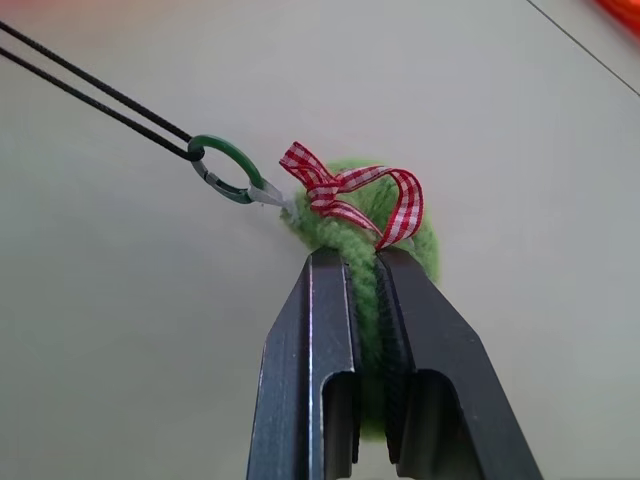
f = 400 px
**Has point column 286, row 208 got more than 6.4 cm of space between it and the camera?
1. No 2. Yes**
2

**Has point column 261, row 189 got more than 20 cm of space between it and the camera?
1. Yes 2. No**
2

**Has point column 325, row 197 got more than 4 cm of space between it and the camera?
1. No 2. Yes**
2

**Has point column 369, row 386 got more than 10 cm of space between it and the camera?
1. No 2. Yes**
1

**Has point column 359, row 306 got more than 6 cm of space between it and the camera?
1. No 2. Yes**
2

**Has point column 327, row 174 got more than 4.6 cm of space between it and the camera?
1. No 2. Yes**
2

